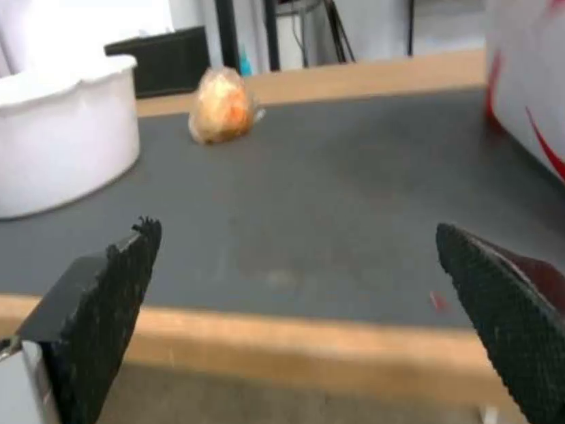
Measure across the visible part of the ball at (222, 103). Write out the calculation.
Real span ≈ 8.9 cm
Endpoints: (188, 120), (248, 91)
Span in the image = √((248 - 188)² + (120 - 91)²) = 67 px
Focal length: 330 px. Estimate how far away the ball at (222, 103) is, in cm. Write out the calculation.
Depth = focal length × real span / span in the image = 330 × 8.9 / 67 = 43.8 cm
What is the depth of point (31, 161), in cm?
34.9
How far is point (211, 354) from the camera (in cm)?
20.6
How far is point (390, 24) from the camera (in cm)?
273.4
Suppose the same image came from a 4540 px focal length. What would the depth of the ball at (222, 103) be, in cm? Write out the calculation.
Depth = focal length × real span / span in the image = 4540 × 8.9 / 67 = 603.1 cm
